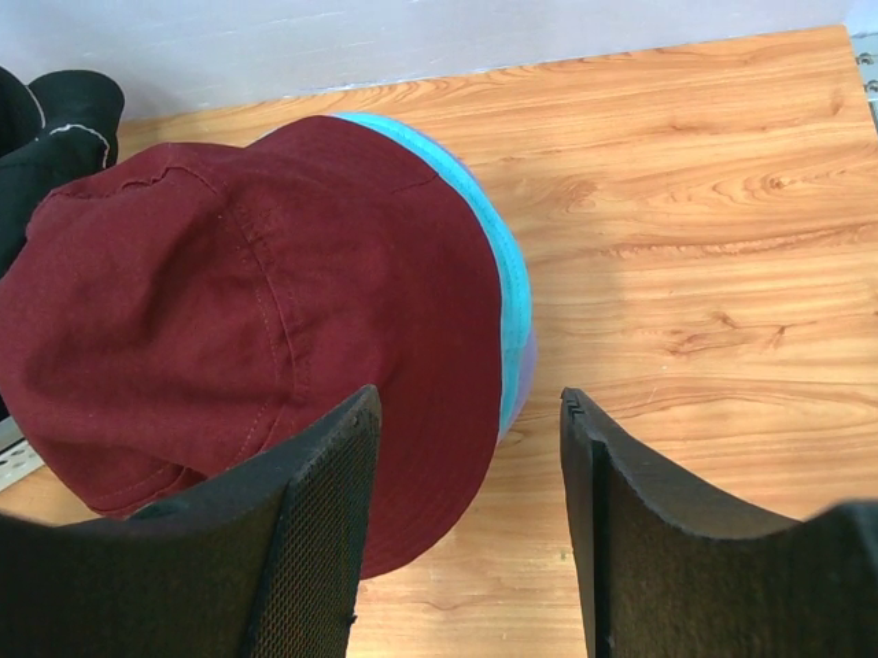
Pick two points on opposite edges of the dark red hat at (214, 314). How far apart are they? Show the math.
Actual size ≈ 19.7 cm
Edge pixels: (12, 266), (500, 383)
Size in the image = √((500 - 12)² + (383 - 266)²) = 502 px
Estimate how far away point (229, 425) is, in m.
0.193
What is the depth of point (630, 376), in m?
0.430
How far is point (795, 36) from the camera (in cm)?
50.8
